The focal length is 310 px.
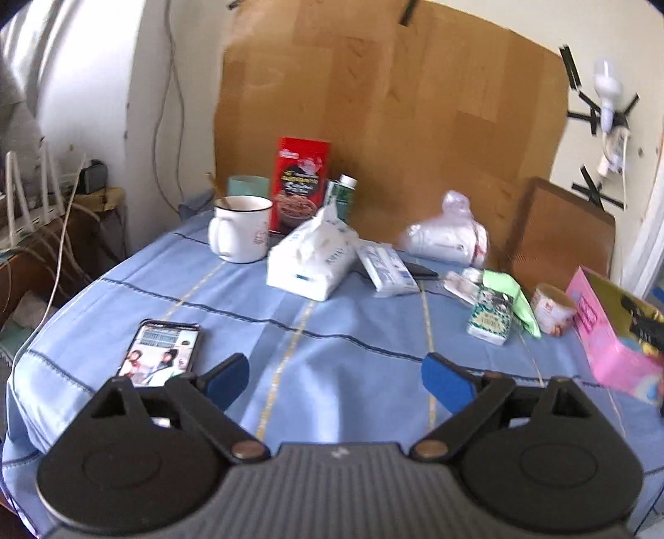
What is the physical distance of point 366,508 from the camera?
0.04 meters

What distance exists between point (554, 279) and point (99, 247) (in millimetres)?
1039

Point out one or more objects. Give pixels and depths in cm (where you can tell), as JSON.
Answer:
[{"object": "white mug", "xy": [241, 234], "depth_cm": 42.6}, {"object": "whole blue tablecloth", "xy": [332, 332], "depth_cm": 34.7}, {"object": "phone", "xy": [160, 353], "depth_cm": 26.1}, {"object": "paper cup", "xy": [552, 309], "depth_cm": 40.1}, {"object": "pink tin", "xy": [614, 344]}]

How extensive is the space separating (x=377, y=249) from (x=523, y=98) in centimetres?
48.0

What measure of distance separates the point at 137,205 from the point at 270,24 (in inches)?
19.23

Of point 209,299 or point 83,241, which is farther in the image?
point 83,241

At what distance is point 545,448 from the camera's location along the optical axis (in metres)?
0.05

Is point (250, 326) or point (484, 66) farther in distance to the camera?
point (484, 66)

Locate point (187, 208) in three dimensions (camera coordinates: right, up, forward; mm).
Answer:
(-351, 175, 633)

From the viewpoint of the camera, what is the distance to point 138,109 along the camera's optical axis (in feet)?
1.52

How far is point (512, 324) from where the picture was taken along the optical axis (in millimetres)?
424

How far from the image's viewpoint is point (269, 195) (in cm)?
56.2

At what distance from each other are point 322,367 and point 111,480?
0.26 meters

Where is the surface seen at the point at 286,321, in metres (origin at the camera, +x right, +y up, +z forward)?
(-0.061, -0.043, 0.351)

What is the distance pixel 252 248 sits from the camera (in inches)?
17.48

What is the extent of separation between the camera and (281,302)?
0.38 m

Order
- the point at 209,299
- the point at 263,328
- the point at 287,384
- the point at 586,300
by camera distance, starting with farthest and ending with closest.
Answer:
the point at 586,300
the point at 209,299
the point at 263,328
the point at 287,384

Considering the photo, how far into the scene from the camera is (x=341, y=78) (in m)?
0.52
